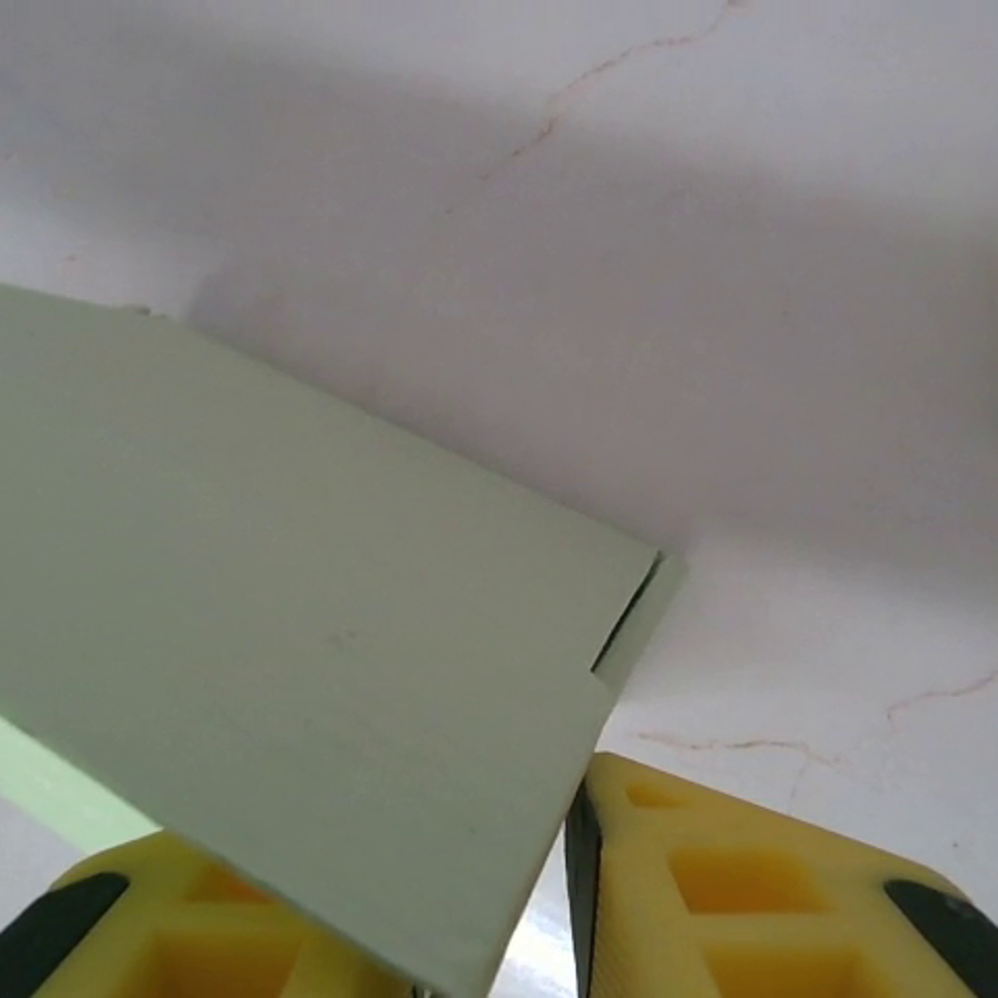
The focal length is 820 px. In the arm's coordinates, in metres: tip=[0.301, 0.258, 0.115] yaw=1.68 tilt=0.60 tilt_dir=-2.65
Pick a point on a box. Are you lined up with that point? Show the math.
Box: pixel (204, 583)
Spot straight below the gripper: (502, 791)
Offset right in the image ≈ -0.038 m
Offset up in the image ≈ 0.023 m
Image right, in the arm's axes = (cos(yaw), sin(yaw)) = (cos(1.68), sin(1.68)) = (-0.109, 0.994)
Image up, in the arm's axes = (-sin(yaw), cos(yaw)) = (-0.994, -0.109)
Move = offset right × image right + offset up × image up = -0.038 × (-0.109, 0.994) + 0.023 × (-0.994, -0.109) = (-0.019, -0.040) m
Target = tip + move = (0.301, 0.258) + (-0.019, -0.040) = (0.282, 0.218) m
Distance to move = √((-0.019)² + (-0.040)²) = 0.044 m
Lined up (within 0.02 m)? 0.044 ≥ 0.02, so no
